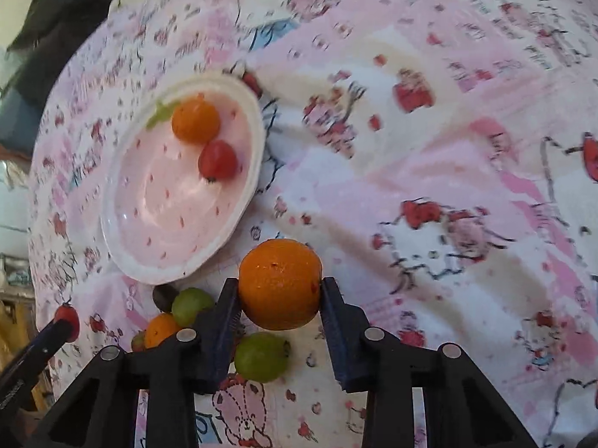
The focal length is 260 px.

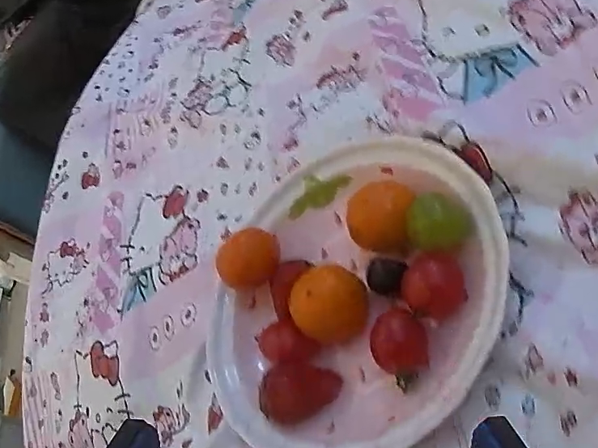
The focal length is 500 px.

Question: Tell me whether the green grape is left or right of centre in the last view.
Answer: Right.

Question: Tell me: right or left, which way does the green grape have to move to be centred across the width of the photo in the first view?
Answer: Right.

